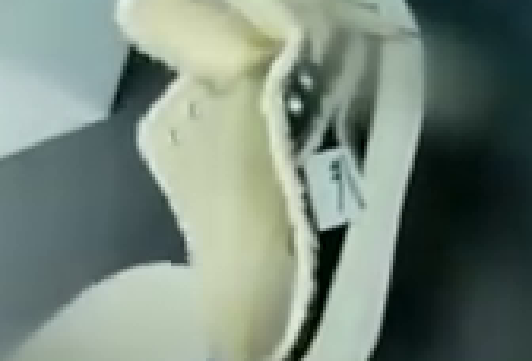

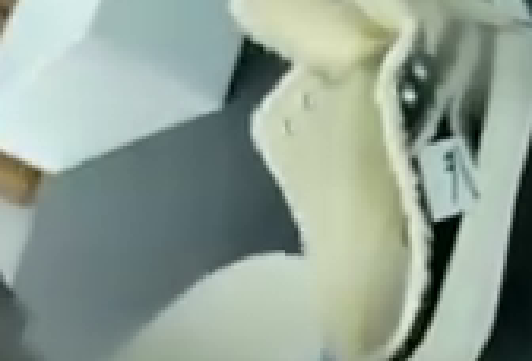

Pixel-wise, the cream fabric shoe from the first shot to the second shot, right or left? right
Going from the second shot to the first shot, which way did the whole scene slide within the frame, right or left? left
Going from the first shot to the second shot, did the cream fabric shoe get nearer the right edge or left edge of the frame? right edge
